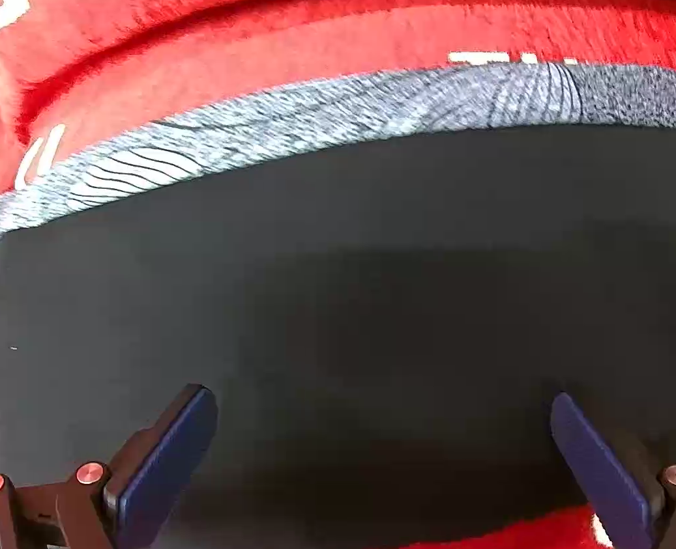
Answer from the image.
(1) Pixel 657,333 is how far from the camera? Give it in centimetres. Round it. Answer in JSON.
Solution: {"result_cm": 12}
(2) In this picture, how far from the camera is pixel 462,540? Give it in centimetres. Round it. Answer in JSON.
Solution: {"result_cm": 11}
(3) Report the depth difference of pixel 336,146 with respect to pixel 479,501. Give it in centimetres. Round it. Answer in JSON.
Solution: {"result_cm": 3}
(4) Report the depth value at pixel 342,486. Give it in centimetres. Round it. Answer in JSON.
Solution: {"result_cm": 12}
